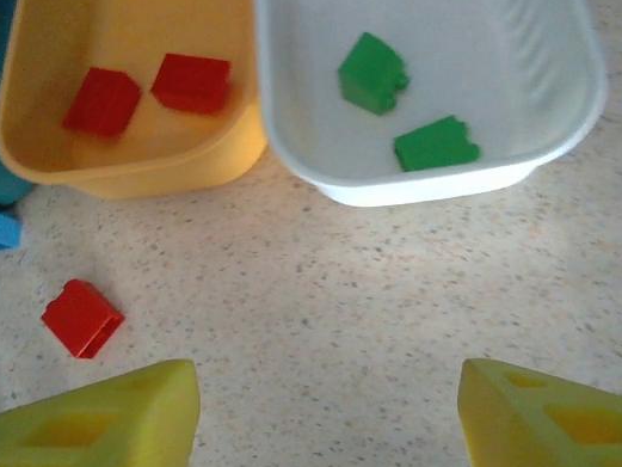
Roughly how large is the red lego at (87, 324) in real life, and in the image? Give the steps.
Physical size ≈ 4.0 cm
Edge pixels: (58, 297), (105, 341)
Size in pixels = √((105 − 58)² + (341 − 297)²) = 64 px
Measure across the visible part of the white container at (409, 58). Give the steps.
Physical size ≈ 16.5 cm
Edge pixels: (260, 63), (601, 53)
Size in pixels = √((601 − 260)² + (63 − 53)²) = 341 px
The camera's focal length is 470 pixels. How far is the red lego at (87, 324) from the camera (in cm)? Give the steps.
Depth = focal length × physical size / size in pixels = 470 × 4.0 / 64 = 29.4 cm
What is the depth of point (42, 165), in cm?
28.2
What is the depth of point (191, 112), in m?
0.324
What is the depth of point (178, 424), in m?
0.082
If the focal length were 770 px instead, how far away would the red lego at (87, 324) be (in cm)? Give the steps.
Depth = focal length × physical size / size in pixels = 770 × 4.0 / 64 = 48.1 cm
